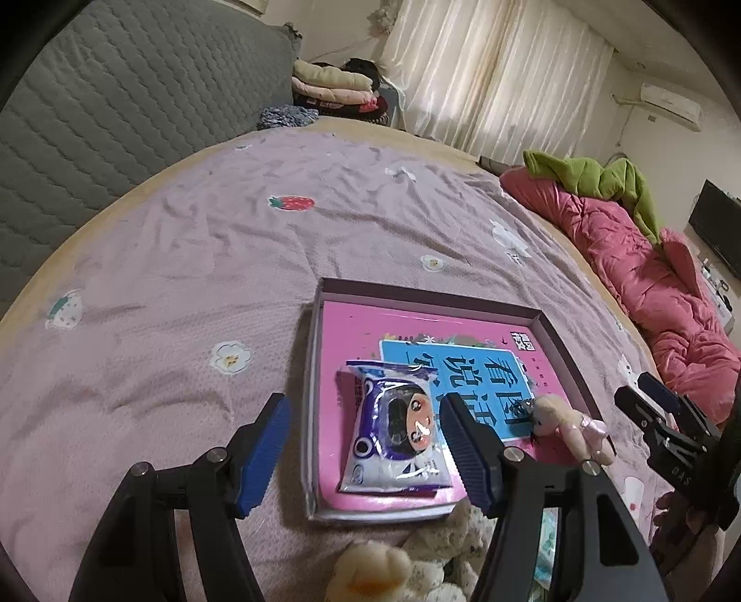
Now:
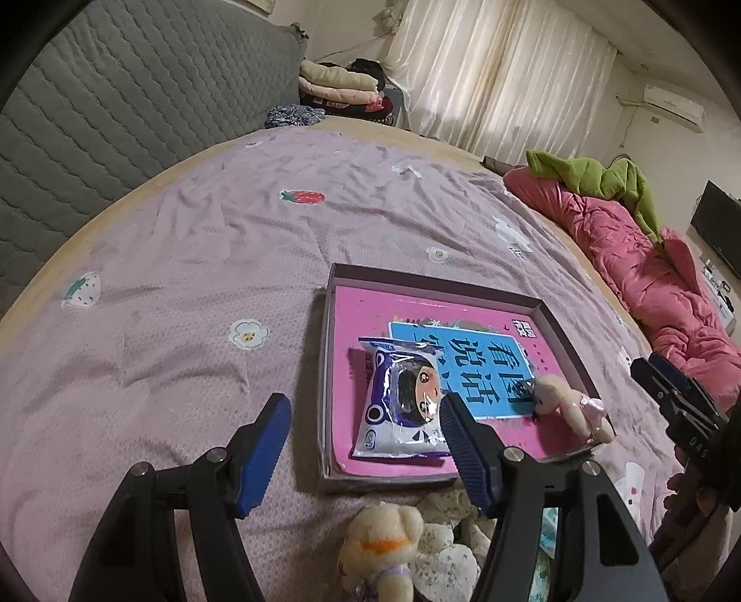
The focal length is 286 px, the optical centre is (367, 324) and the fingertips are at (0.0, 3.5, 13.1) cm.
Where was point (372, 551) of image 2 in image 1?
[357, 593]
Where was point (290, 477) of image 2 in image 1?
[275, 511]
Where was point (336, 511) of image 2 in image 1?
[324, 546]
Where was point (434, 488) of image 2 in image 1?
[425, 523]
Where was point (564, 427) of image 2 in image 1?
[563, 449]
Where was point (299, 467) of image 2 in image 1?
[285, 500]
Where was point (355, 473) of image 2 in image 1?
[343, 509]
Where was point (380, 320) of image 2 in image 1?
[370, 338]
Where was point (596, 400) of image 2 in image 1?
[597, 421]
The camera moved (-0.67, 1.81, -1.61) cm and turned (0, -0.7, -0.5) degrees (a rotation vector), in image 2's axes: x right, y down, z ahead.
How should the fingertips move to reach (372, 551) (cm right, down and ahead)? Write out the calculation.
Same point in image 1: (357, 593)
Lens distortion: too large to triangulate
Depth by eye: about 10.9 cm
Right of the camera: about 0.2 cm
Down from the camera: about 11.3 cm
Offset = (right, down, depth) - fingertips = (0.2, 11.3, 10.9) - (0.0, 3.5, 13.1) = (0.2, 7.8, -2.2) cm
Is that point where the fingertips would close? no
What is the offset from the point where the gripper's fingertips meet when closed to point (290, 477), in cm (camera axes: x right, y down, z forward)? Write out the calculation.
Same point in image 1: (275, 511)
Lens distortion: too large to triangulate
Depth by eye: about 16.4 cm
Right of the camera: about -5.1 cm
Down from the camera: about 10.1 cm
Offset = (right, down, depth) - fingertips = (-5.1, 10.1, 16.4) - (0.0, 3.5, 13.1) = (-5.1, 6.6, 3.3) cm
Is that point where the fingertips would close? no
